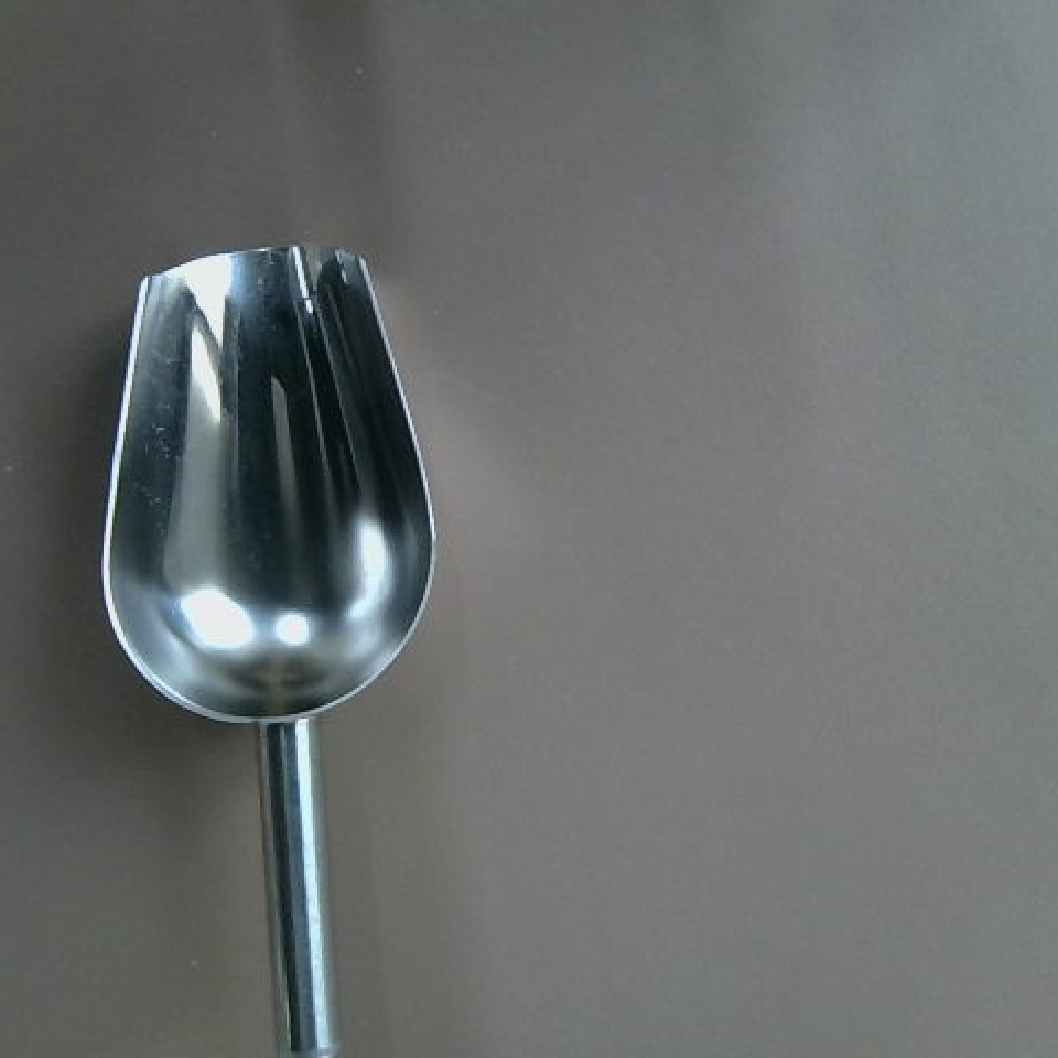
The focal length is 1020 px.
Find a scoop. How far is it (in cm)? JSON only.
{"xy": [270, 519], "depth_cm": 30.7}
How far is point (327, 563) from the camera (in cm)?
30.6
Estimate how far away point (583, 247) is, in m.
0.319
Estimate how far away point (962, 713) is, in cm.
31.8
